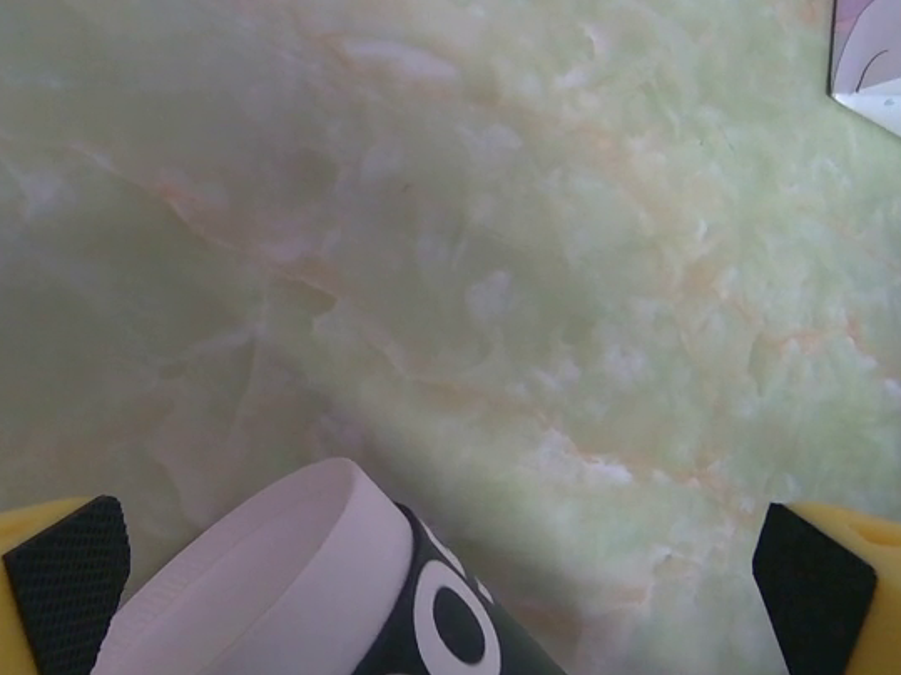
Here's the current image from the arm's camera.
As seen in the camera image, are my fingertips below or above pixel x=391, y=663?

above

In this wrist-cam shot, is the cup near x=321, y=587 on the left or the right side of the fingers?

left

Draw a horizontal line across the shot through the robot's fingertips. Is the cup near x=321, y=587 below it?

yes

